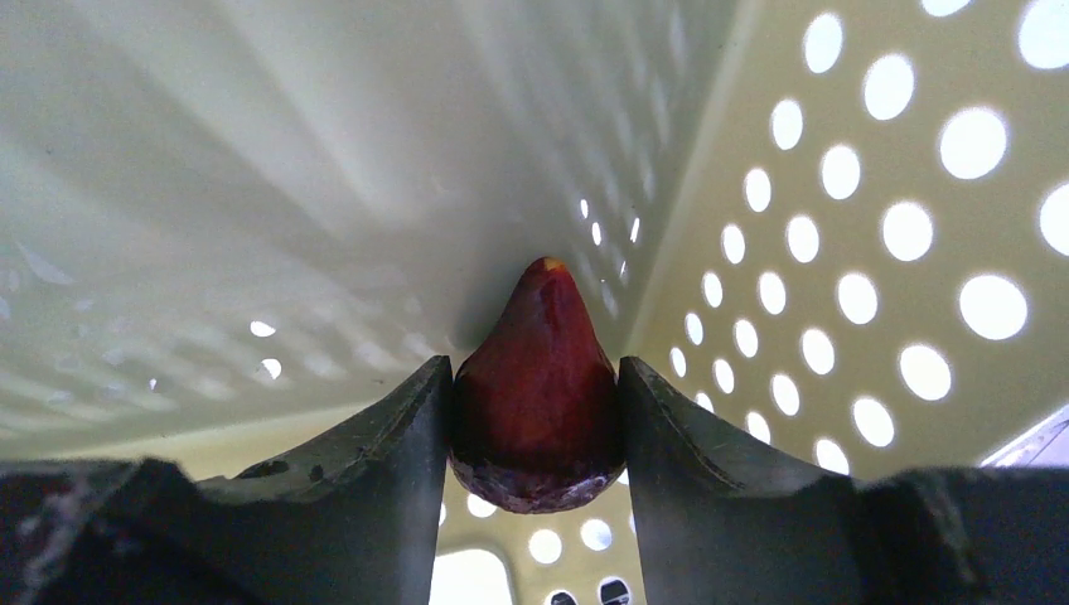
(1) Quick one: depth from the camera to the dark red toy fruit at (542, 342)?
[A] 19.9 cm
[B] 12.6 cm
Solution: [B] 12.6 cm
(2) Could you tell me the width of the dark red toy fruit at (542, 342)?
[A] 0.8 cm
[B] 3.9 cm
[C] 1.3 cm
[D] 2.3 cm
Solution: [B] 3.9 cm
